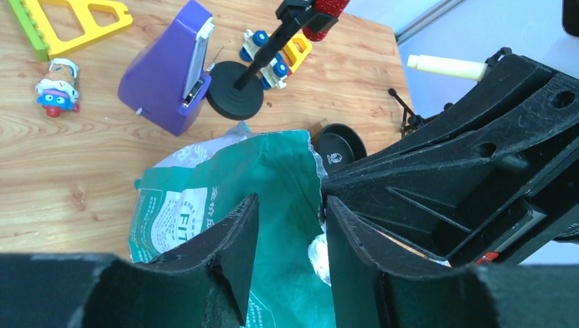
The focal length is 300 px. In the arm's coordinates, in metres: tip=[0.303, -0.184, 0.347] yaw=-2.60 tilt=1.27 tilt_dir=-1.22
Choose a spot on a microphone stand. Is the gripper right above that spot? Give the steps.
Microphone stand: pixel (235, 89)
Going straight down, the gripper lands at: (274, 207)
Error right in the image ~ 0.069 m (measured in the arm's xy plane; from this camera angle, the point appears left of the landing spot)
Error up in the image ~ 0.262 m
Image right, in the arm's axes = (cos(yaw), sin(yaw)) = (cos(-2.60), sin(-2.60)) = (-0.857, -0.516)
Image up, in the arm's axes = (-sin(yaw), cos(yaw)) = (0.516, -0.857)
Move = error right * image right + error up * image up = 0.069 * (-0.857, -0.516) + 0.262 * (0.516, -0.857) = (0.076, -0.260) m
Goal = tip + move = (0.303, -0.184) + (0.076, -0.260) = (0.379, -0.444) m
Distance to move = sqrt(0.076**2 + (-0.260)**2) = 0.271 m
Lined up (within 0.02 m)? 0.271 >= 0.02, so no
